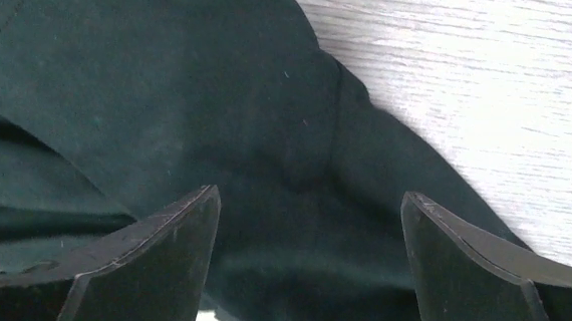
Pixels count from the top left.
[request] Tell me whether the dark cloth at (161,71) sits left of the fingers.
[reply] Yep
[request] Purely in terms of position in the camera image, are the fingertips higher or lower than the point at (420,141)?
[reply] Lower
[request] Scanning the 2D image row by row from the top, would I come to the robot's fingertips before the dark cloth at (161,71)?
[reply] Nope
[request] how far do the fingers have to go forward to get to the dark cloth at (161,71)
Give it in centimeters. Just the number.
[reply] 6.2
